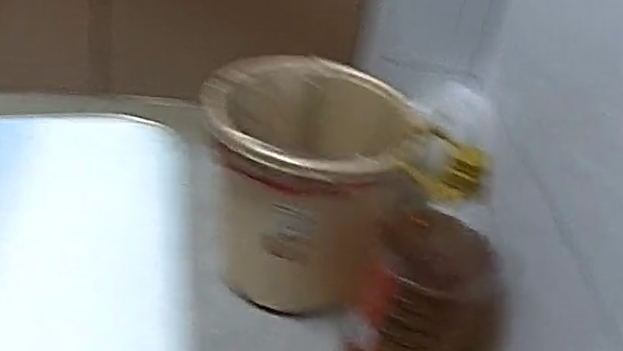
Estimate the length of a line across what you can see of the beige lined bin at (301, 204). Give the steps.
Real span ≈ 36.6 cm
Edge pixels: (311, 56), (342, 310)
Span in the image = √((342 − 311)² + (310 − 56)²) = 256 px
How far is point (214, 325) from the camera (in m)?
0.87
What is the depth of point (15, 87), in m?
1.04
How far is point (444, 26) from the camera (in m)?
0.89
